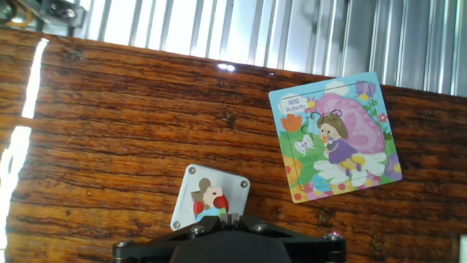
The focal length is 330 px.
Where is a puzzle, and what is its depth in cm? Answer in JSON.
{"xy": [334, 134], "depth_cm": 43.2}
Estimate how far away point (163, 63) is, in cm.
43.1
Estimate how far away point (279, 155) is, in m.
0.429
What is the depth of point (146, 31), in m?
0.436
